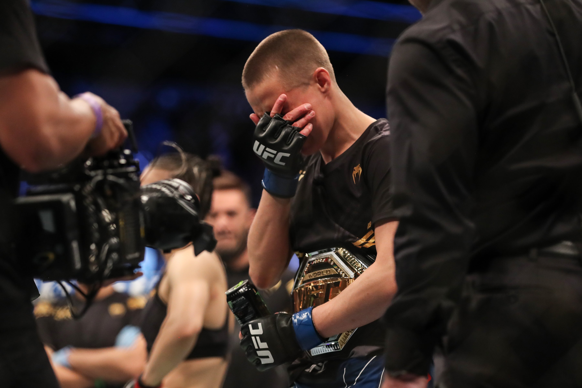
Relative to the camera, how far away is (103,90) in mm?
6289

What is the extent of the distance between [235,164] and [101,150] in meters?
5.83

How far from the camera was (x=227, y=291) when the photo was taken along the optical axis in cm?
285

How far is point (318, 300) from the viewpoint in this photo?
272 cm

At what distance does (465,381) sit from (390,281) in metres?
0.83

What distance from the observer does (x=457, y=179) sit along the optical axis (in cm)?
162

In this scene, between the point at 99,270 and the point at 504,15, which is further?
the point at 99,270

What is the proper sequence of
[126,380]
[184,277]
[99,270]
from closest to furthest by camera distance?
[99,270]
[184,277]
[126,380]

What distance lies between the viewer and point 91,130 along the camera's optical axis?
83.0 inches

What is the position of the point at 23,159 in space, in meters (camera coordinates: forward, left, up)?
(1.89, 0.44, 0.06)

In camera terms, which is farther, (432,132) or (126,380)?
(126,380)

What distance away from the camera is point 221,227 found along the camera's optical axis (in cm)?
543

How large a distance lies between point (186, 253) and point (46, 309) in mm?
1084

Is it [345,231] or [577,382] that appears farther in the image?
[345,231]

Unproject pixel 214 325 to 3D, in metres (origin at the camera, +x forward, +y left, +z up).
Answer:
(4.86, 0.32, -0.55)

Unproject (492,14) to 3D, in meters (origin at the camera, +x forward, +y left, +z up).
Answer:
(1.69, -0.30, 0.26)

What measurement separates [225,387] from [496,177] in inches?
154

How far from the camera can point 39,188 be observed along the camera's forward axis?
2057 millimetres

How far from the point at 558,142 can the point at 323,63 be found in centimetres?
136

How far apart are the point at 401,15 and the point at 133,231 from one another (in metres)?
4.89

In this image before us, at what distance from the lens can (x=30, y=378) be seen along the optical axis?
1973 mm

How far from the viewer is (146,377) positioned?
4.53 m

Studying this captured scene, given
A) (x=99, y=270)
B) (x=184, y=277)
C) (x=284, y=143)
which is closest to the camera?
(x=99, y=270)
